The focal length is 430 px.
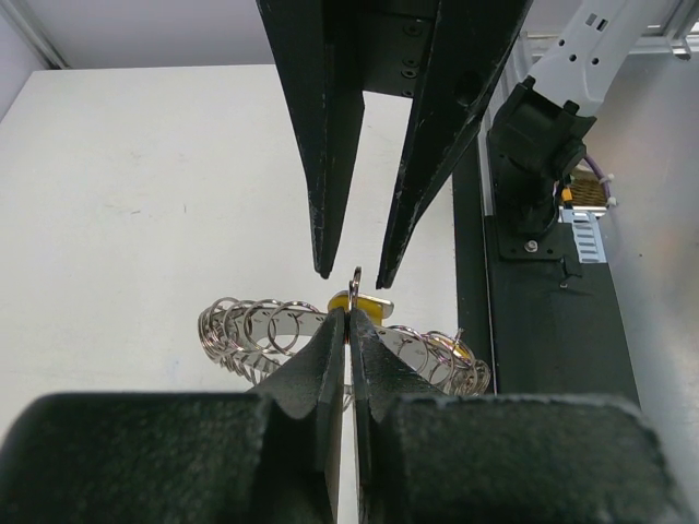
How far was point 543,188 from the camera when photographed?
47.0 cm

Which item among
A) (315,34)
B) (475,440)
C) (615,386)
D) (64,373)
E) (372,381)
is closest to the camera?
(475,440)

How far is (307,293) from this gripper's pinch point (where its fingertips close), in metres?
0.343

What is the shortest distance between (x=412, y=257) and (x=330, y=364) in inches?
16.34

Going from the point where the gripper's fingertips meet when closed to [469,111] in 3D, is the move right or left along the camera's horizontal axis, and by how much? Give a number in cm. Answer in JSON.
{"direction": "right", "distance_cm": 3.5}

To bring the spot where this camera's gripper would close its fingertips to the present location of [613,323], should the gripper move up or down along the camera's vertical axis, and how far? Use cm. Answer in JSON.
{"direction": "down", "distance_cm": 3.9}

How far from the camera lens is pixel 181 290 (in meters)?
0.504

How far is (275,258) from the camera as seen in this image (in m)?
0.515

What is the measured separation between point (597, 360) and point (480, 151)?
0.974 ft

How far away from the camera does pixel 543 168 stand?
1.377 feet

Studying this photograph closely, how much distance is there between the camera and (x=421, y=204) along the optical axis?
146 mm

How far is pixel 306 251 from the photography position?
51.6 centimetres

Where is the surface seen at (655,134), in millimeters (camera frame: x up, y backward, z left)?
(174, -550, -395)

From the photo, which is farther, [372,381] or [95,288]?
[95,288]

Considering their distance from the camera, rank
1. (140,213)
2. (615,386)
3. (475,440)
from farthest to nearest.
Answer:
(140,213) → (615,386) → (475,440)

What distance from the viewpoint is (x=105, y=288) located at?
514 mm

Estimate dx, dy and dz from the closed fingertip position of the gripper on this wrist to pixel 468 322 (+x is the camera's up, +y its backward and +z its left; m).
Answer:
(-0.041, -0.312, -0.127)

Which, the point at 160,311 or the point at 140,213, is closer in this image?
the point at 160,311

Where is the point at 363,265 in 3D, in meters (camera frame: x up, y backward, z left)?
(0.004, -0.501, -0.013)

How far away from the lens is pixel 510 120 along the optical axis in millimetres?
415

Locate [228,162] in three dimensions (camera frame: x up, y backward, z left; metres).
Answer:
(0.148, -0.594, 0.171)

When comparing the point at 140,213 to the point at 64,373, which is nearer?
the point at 64,373

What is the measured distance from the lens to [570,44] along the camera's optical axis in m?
0.363

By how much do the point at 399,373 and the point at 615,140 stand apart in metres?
0.601

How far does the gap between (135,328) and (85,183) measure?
252 mm

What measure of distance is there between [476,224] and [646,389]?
0.242 m

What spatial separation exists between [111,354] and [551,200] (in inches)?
20.69
